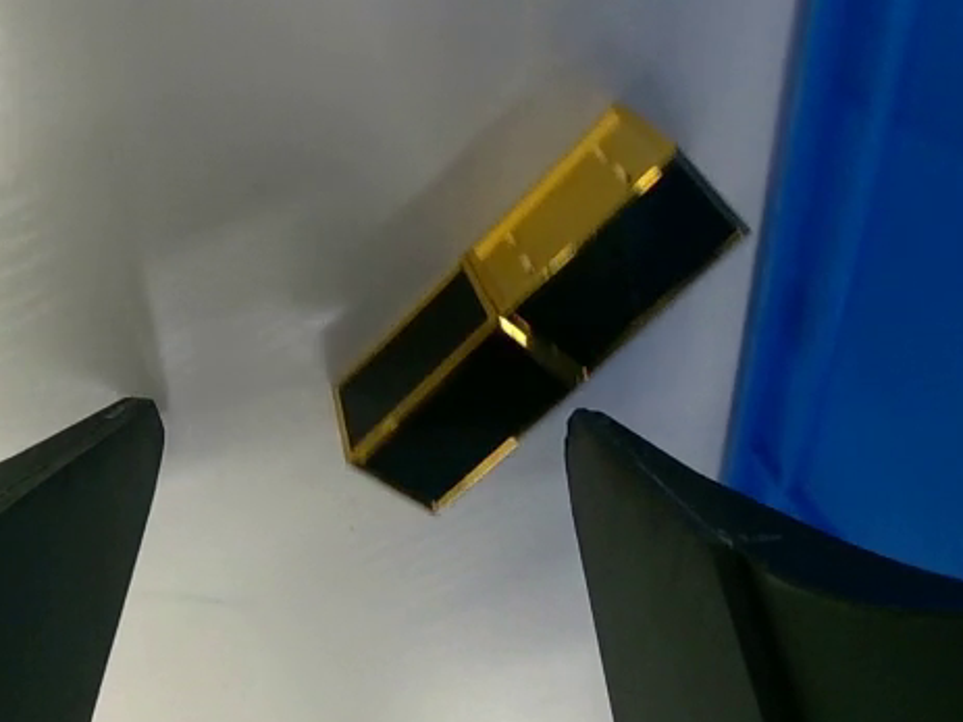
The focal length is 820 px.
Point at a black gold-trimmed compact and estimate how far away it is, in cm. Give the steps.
Pixel: (625, 221)
Edge pixels: (359, 468), (690, 160)
Apparent size = sqrt((690 - 359)**2 + (468 - 160)**2) = 452 px
True size ~ 7.2 cm
Depth = focal length * true size / apparent size = 820 * 7.2 / 452 = 13.1 cm
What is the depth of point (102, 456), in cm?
12.1
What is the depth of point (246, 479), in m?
0.165
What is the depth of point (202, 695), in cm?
20.0
